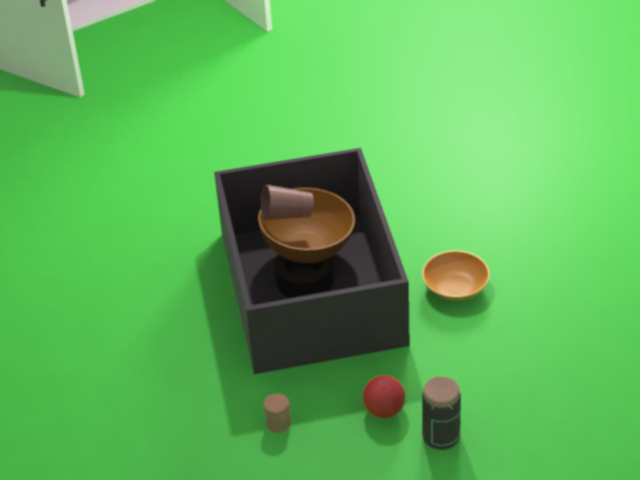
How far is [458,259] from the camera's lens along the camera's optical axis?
9.994ft

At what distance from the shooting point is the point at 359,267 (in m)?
3.07

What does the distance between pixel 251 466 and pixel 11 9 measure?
1.32 meters

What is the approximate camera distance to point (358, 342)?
2873 millimetres

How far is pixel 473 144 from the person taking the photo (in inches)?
131.47

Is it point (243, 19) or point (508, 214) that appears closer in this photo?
point (508, 214)

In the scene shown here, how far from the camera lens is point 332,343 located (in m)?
2.86

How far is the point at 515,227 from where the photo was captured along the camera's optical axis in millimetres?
3137

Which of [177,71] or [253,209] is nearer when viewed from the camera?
[253,209]

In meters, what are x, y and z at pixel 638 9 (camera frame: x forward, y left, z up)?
(3.683, -0.763, 0.552)

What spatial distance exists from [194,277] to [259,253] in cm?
14.2

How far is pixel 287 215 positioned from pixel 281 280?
0.423 ft

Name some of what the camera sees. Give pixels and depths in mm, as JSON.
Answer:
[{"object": "bowl", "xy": [455, 275], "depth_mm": 3036}, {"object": "cylinder", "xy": [277, 413], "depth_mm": 2729}]

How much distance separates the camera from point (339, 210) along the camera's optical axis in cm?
305.6

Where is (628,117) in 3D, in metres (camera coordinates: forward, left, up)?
(3.381, -0.679, 0.269)

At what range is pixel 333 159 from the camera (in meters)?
3.08

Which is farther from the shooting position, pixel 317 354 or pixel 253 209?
pixel 253 209

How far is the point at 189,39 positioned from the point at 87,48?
24.5 centimetres
